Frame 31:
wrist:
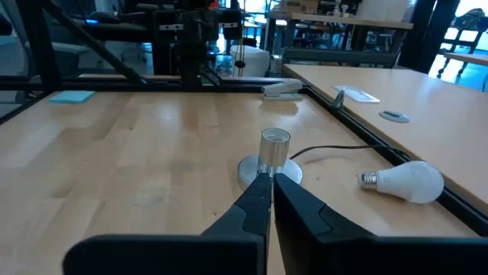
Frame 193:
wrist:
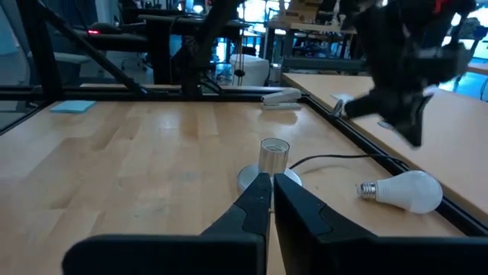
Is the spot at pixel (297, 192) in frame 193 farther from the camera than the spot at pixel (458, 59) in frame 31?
No
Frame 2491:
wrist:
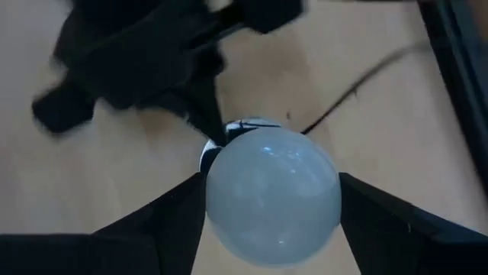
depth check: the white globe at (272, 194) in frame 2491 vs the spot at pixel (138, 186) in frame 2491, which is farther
spot at pixel (138, 186) in frame 2491
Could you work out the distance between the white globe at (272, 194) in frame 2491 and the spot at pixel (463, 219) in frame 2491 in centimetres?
26.2
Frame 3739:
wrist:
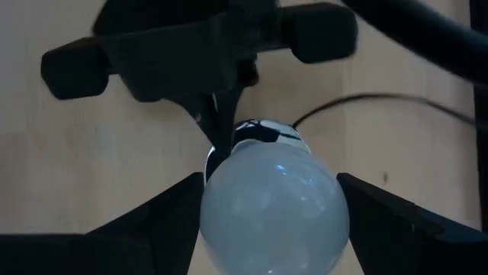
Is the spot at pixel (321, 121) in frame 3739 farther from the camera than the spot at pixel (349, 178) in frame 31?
No
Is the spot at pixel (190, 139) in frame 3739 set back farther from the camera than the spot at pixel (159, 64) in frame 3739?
Yes
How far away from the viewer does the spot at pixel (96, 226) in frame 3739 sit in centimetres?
23.1
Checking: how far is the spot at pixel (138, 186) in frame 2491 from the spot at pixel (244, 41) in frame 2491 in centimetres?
17.4
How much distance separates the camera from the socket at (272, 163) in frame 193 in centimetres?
34.4
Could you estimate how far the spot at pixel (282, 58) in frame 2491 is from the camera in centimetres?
24.5
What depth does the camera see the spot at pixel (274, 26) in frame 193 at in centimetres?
234.1
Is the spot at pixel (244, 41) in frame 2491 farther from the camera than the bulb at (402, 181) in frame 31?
No
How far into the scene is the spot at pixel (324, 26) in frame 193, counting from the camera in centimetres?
214.6
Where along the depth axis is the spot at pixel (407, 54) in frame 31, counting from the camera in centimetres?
485.3
